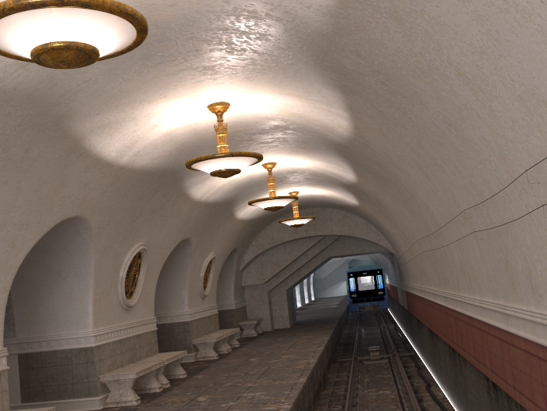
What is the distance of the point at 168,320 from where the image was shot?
16.7 meters

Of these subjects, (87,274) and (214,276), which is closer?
(87,274)

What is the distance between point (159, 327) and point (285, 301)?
9.25m

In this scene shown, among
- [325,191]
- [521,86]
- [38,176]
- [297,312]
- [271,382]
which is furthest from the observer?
[297,312]

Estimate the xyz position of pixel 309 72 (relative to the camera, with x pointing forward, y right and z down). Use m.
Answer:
(7.08, 0.36, -1.35)

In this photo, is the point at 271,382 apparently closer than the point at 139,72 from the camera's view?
No

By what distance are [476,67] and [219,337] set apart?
13.8 m

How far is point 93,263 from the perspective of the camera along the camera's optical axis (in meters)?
10.7

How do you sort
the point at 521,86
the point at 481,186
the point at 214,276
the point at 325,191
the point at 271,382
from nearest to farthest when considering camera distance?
the point at 521,86, the point at 481,186, the point at 271,382, the point at 325,191, the point at 214,276

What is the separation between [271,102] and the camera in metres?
8.90

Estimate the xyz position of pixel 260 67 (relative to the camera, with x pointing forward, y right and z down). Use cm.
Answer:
(735, -14, -146)

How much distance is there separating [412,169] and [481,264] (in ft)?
5.41

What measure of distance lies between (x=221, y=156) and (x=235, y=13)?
280 cm

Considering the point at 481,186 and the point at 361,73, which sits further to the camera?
the point at 361,73

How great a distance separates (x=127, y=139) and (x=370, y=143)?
318 cm

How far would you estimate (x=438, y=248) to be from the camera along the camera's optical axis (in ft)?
35.4

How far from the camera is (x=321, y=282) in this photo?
60.4 m

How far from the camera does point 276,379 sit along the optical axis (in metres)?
12.0

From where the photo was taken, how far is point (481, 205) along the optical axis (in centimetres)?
629

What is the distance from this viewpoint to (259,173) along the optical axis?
48.1ft

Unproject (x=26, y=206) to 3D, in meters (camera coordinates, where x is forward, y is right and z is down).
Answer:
(8.01, -2.89, 0.01)

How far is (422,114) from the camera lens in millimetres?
6044

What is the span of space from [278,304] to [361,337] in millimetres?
5724
